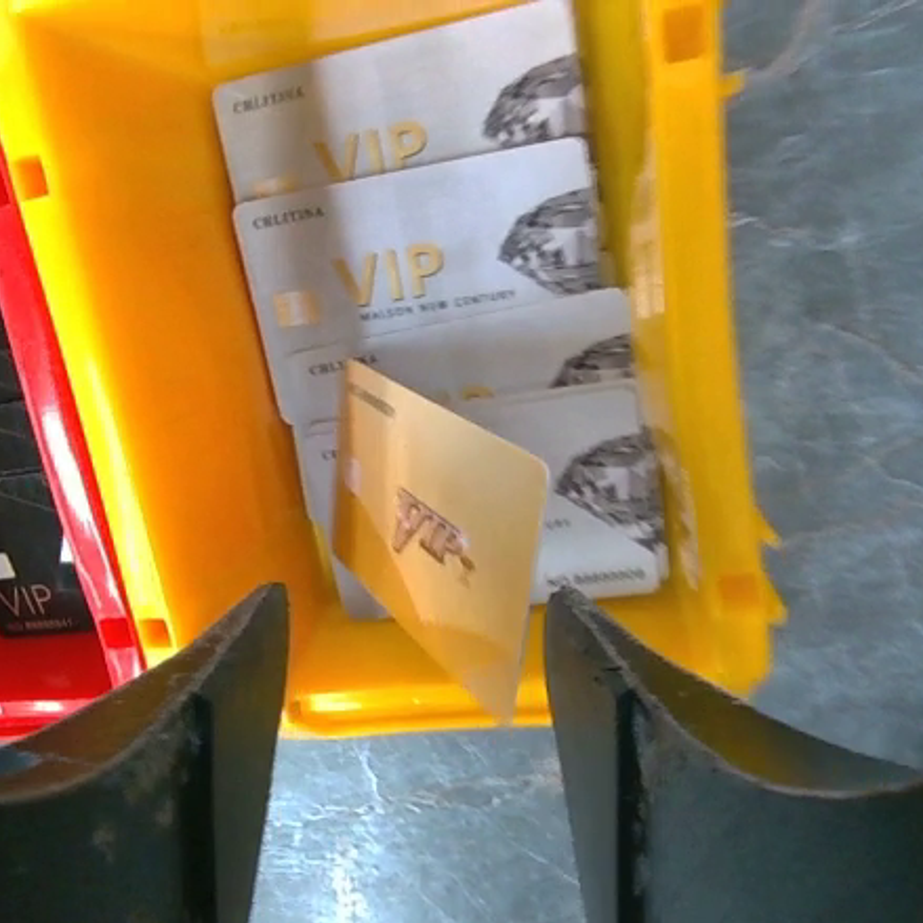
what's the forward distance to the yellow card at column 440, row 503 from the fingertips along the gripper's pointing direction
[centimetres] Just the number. 2.8
